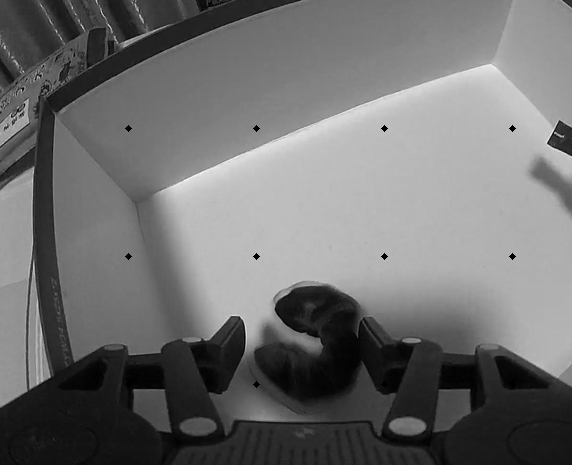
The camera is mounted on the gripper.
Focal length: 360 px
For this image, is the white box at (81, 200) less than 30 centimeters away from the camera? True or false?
true
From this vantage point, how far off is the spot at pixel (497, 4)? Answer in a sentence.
The distance between the lens and the spot at pixel (497, 4) is 20.3 centimeters.
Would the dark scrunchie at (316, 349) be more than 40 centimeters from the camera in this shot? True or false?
false
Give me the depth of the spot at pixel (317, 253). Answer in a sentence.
The spot at pixel (317, 253) lies at roughly 21.6 centimeters from the camera.
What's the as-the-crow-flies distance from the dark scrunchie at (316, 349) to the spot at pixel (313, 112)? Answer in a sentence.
The distance from the dark scrunchie at (316, 349) to the spot at pixel (313, 112) is 16.4 centimeters.
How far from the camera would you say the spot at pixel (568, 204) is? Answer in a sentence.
The distance between the lens and the spot at pixel (568, 204) is 20.4 centimeters.
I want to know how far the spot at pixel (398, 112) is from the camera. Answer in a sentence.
The spot at pixel (398, 112) sits 25.4 centimeters from the camera.
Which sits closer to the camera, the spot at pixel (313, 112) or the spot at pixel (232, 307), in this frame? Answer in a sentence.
Comparing the spot at pixel (313, 112) and the spot at pixel (232, 307), the smaller distance from the camera belongs to the spot at pixel (232, 307).
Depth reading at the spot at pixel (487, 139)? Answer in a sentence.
The spot at pixel (487, 139) has a depth from the camera of 23.5 centimeters.
